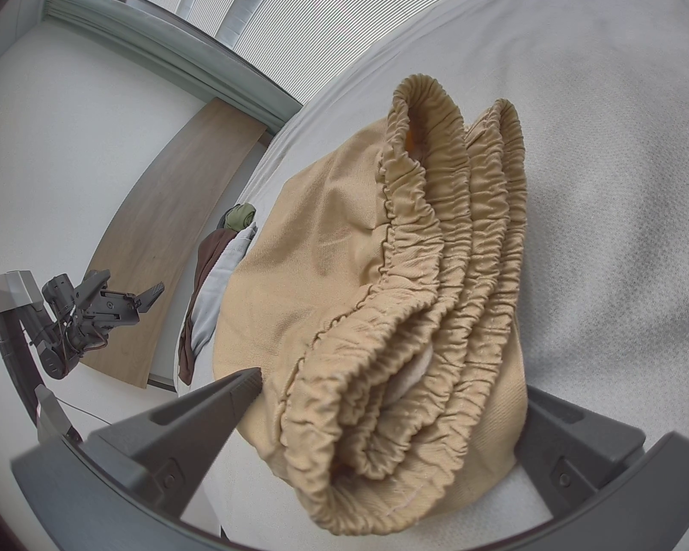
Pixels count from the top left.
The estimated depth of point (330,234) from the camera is 13.8 cm.
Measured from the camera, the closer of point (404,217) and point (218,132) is point (404,217).
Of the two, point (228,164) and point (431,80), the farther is point (228,164).
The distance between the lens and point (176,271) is 82.4 cm.
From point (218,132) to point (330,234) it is 134.7 cm.
